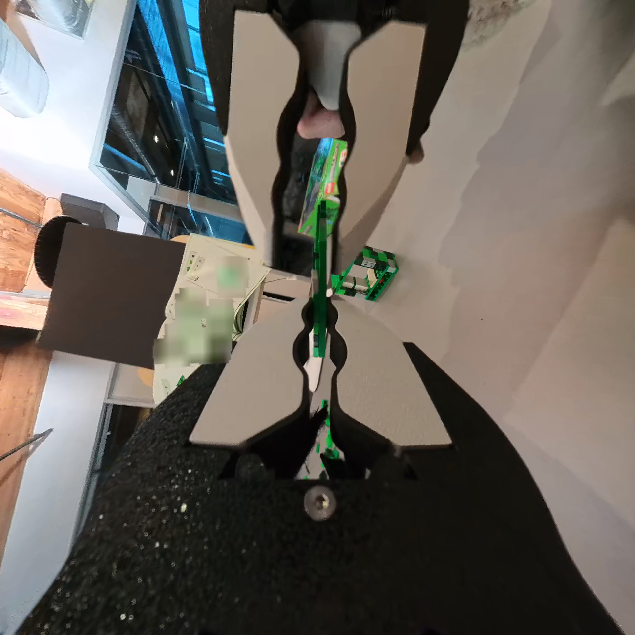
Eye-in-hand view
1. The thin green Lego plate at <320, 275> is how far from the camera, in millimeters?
The thin green Lego plate at <320, 275> lies at roughly 115 mm from the camera.
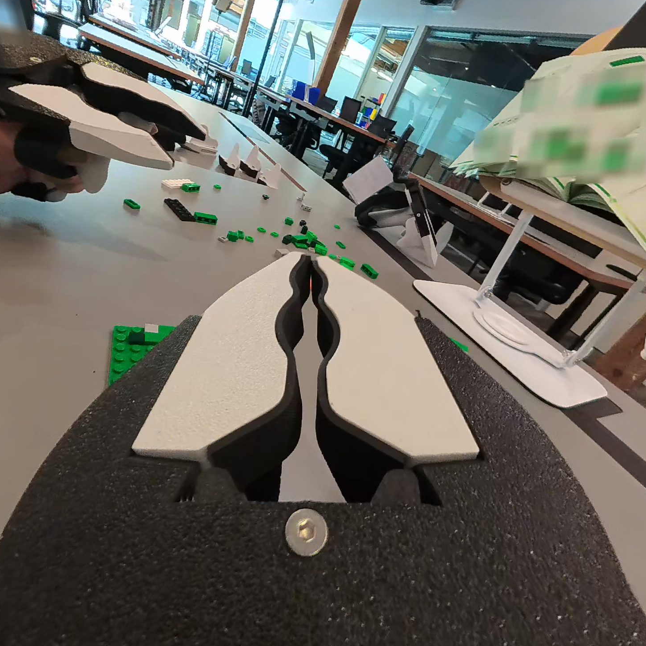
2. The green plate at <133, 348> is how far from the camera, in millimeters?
The green plate at <133, 348> lies at roughly 201 mm from the camera.
